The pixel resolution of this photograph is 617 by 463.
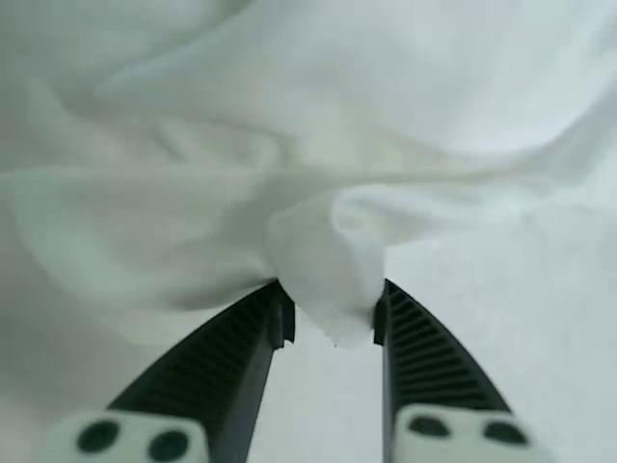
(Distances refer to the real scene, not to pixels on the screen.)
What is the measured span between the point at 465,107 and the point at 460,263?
45 millimetres

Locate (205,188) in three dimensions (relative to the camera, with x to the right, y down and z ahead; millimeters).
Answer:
(-34, -13, 130)

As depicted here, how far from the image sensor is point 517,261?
130mm

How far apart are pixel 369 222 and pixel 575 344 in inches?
3.17

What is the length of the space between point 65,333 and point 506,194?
151 mm

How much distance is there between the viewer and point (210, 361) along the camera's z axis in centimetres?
9.7

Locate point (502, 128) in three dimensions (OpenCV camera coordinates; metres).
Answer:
(0.050, -0.028, 0.118)

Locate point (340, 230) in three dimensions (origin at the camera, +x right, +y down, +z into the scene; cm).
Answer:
(0.6, -0.1, 12.5)

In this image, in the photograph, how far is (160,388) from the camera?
8.7 cm

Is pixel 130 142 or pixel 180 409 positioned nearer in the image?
pixel 180 409

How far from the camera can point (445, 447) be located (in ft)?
0.231

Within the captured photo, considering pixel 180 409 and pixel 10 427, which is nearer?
pixel 180 409

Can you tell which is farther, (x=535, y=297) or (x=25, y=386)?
(x=25, y=386)

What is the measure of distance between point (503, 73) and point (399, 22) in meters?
0.030

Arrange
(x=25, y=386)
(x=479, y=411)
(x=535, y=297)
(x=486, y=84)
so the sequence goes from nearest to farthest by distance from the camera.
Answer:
(x=479, y=411) → (x=486, y=84) → (x=535, y=297) → (x=25, y=386)

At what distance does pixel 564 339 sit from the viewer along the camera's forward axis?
5.53 inches

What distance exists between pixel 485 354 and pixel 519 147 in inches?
2.71

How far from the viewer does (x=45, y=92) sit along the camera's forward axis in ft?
0.391

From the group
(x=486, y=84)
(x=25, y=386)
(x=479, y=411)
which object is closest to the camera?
(x=479, y=411)

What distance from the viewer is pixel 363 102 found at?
118 millimetres

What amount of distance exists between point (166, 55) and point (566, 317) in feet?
0.461

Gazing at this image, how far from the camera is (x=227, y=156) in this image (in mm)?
126

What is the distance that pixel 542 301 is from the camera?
135 mm
